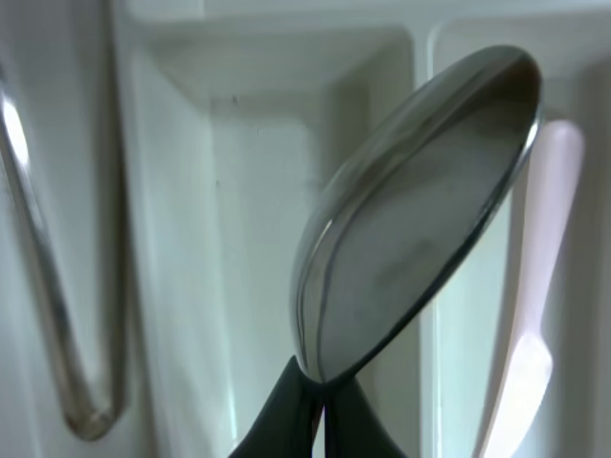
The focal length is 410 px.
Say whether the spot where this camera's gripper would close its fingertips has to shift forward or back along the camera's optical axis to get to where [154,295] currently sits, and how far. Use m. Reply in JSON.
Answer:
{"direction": "forward", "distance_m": 0.067}

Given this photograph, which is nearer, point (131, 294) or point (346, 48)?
point (346, 48)

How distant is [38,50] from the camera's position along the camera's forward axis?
192mm

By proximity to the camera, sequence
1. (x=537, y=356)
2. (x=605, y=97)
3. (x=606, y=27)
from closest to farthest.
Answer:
(x=606, y=27), (x=605, y=97), (x=537, y=356)

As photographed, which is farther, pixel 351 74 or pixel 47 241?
pixel 47 241

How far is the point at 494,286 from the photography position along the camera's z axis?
0.192 meters

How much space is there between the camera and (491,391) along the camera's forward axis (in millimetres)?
202

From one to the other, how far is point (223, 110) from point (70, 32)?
77 mm

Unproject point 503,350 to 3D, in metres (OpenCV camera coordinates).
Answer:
(0.097, 0.060, 0.198)

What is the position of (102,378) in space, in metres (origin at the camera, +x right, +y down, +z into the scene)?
(-0.104, 0.076, 0.214)

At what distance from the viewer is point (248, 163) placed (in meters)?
0.192

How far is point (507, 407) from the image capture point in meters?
0.198

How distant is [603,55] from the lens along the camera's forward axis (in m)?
0.158

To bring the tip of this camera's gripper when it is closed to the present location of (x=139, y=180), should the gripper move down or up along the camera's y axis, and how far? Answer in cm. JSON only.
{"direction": "up", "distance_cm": 5.2}

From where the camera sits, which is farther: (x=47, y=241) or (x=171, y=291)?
(x=47, y=241)

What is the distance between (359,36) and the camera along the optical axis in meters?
0.145

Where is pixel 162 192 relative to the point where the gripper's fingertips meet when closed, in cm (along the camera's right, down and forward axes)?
(-6.0, -4.9, 7.3)

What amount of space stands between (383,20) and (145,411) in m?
0.212

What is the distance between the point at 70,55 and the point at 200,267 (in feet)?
0.371

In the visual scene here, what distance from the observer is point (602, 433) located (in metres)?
0.186

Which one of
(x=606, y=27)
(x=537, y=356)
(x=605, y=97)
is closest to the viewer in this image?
(x=606, y=27)

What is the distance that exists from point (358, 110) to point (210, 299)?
0.371ft

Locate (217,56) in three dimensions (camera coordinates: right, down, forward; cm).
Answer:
(-3.4, -6.7, 16.1)

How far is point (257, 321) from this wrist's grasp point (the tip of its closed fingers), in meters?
0.112

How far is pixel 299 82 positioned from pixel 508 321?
149 millimetres

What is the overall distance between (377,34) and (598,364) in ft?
0.581

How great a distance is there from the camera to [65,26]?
0.189 metres
